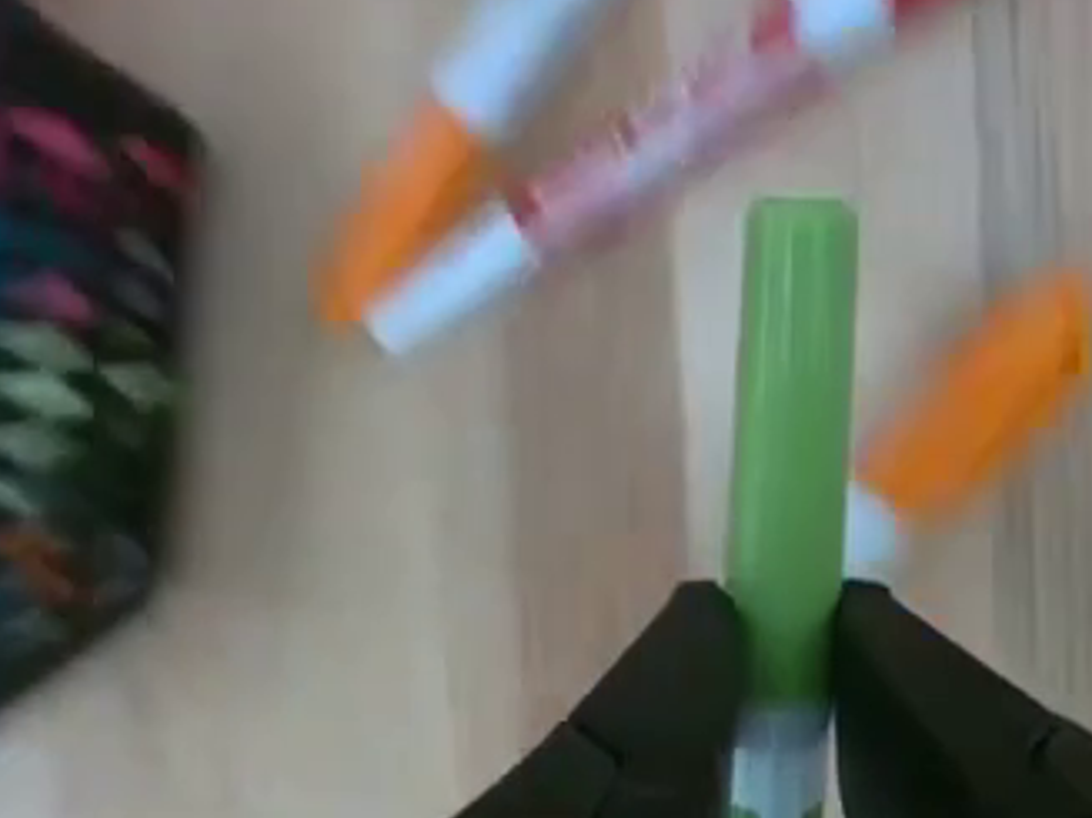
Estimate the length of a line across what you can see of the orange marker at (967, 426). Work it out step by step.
Actual size ≈ 1.3 cm
Opposite edges: (930, 391), (1006, 462)
Size in pixels = √((1006 − 930)² + (462 − 391)²) = 104 px
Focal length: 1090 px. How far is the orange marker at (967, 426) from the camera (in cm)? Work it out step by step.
Distance from the camera = focal length × actual size ÷ size in pixels = 1090 × 1.3 ÷ 104 = 13.6 cm
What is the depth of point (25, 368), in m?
0.14
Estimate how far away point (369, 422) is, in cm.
17.6
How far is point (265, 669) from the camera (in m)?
0.19
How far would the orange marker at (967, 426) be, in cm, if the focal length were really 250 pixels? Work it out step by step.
Distance from the camera = focal length × actual size ÷ size in pixels = 250 × 1.3 ÷ 104 = 3.1 cm
